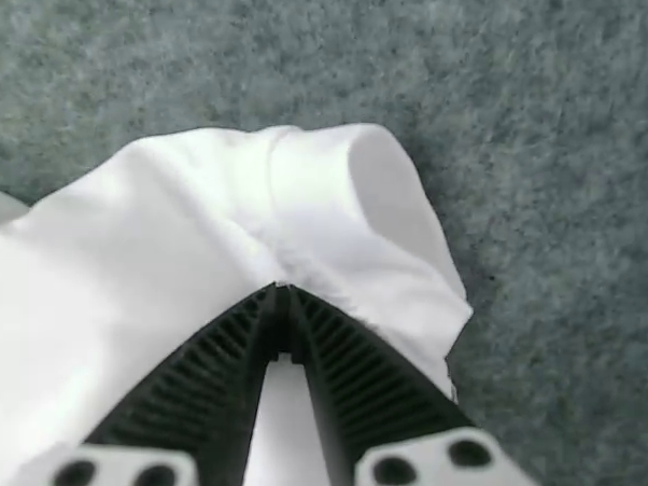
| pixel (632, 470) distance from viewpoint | 134 millimetres. |
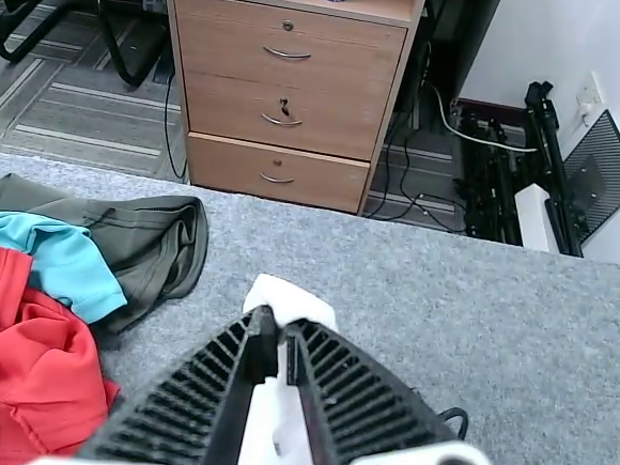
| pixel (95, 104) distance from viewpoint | 1572 millimetres. |
